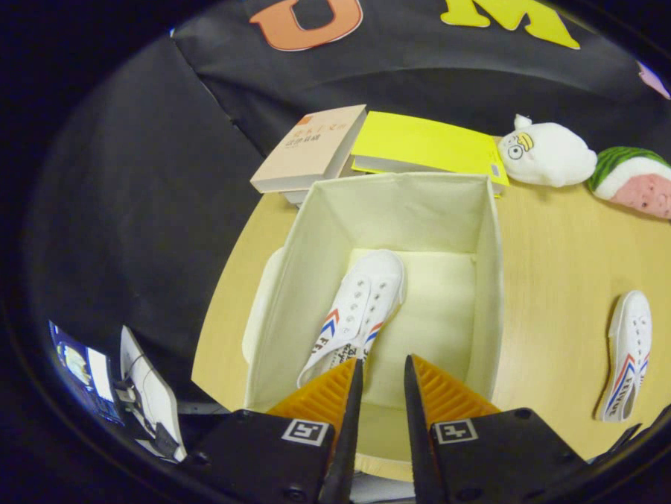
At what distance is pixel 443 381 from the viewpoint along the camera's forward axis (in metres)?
0.097

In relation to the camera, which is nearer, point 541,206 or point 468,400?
point 468,400

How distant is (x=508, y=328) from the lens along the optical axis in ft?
0.739

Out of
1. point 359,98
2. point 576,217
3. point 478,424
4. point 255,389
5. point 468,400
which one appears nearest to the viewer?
point 478,424

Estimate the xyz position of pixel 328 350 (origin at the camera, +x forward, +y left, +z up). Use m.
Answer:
(0.254, 0.012, -0.127)

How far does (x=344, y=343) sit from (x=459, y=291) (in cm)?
16.6

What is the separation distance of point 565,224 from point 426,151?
0.947ft

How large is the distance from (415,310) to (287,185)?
0.309 m

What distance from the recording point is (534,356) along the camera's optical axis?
0.618 ft

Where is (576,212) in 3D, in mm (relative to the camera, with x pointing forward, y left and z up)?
(263, -429, 95)

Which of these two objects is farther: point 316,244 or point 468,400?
point 316,244

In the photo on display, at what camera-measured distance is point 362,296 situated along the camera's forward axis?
296 mm

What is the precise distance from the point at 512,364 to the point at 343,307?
232 mm

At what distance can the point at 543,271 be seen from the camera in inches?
9.66

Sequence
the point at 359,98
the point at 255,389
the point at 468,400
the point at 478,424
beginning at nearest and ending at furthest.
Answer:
the point at 478,424 < the point at 468,400 < the point at 255,389 < the point at 359,98

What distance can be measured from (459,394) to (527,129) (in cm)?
47.1

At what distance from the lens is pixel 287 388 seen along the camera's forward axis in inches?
8.48

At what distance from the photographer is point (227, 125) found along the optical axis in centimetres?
75.5

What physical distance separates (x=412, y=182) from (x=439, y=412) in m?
0.221

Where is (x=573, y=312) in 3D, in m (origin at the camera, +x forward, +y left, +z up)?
(0.191, -0.315, -0.094)

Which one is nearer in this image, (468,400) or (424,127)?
(468,400)

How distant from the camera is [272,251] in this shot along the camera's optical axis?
461mm

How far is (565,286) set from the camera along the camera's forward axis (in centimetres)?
21.7
